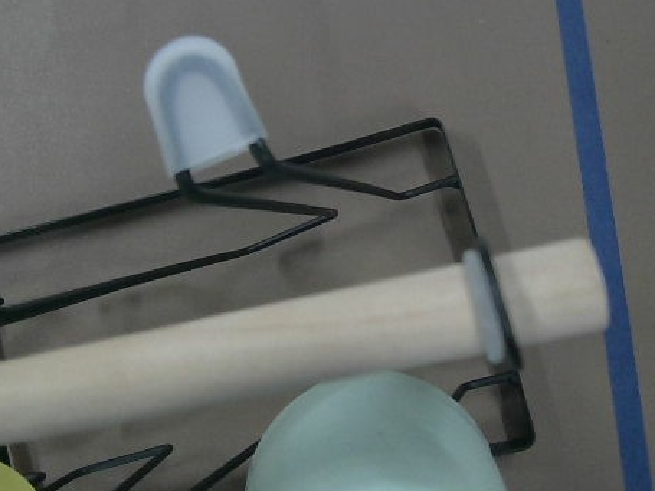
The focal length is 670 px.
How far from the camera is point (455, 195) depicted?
27.2 centimetres

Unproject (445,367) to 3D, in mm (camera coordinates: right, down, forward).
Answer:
(48, 49, 271)

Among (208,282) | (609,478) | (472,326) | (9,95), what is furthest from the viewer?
(9,95)

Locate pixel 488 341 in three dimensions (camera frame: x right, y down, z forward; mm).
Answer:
(23, 14, 97)

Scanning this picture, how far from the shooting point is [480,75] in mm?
271

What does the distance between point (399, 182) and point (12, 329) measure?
18.9 cm

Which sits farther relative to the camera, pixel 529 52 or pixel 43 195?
pixel 43 195

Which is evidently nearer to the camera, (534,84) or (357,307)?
(357,307)

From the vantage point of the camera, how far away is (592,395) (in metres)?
0.26

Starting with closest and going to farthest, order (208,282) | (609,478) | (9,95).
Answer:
(609,478)
(208,282)
(9,95)

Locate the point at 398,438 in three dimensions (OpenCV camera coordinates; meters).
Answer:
(0.016, 0.044, 0.155)

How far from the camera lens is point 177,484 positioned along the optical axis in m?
0.29

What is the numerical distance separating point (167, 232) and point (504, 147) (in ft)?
0.49

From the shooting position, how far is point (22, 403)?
4.34 inches

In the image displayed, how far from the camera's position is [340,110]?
0.28 meters

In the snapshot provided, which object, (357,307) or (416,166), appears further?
(416,166)

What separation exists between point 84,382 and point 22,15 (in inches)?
10.47

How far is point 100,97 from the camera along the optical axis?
30.5cm

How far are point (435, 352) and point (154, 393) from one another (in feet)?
0.14

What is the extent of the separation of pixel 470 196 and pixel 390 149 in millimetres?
38

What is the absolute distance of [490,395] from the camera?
26.7 cm

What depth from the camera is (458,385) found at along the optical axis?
27.0cm

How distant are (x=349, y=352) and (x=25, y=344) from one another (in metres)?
0.25
